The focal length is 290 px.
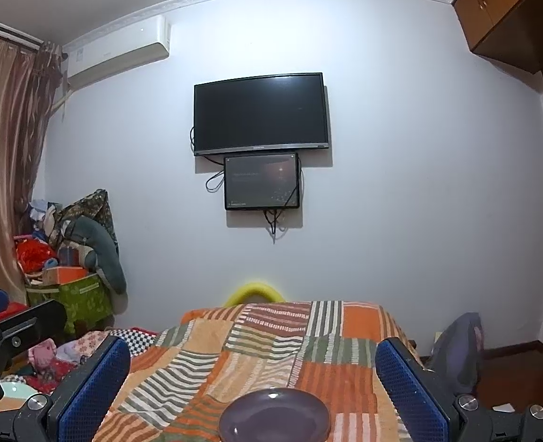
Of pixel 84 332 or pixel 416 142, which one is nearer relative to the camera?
pixel 84 332

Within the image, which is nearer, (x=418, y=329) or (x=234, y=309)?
(x=234, y=309)

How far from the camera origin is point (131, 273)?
66.97 inches

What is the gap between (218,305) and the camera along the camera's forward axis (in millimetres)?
1631

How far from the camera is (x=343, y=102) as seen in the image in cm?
150.3

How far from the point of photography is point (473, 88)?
1.379 metres

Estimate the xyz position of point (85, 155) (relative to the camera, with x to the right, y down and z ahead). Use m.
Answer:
(-1.288, -0.504, 1.730)

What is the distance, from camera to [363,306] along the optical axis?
891 millimetres

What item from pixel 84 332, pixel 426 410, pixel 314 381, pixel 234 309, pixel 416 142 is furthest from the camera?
pixel 416 142

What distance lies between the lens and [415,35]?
1.415 meters

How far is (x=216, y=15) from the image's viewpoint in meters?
1.579

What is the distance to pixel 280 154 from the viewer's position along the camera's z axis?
148.0 centimetres

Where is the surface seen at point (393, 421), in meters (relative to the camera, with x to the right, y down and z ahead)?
(0.222, 0.338, 0.389)

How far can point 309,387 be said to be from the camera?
54.1 cm

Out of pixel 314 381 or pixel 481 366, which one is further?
pixel 481 366

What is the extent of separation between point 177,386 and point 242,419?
20.1cm

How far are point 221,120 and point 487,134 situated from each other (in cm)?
159.1

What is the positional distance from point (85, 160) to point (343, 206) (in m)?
1.727

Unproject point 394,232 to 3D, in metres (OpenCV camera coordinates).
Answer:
(0.666, 0.046, 1.486)

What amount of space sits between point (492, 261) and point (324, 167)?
3.883ft

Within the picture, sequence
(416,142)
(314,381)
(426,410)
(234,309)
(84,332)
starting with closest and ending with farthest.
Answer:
1. (426,410)
2. (314,381)
3. (234,309)
4. (84,332)
5. (416,142)

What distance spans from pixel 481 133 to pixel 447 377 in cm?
140.3

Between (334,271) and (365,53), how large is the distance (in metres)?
1.297
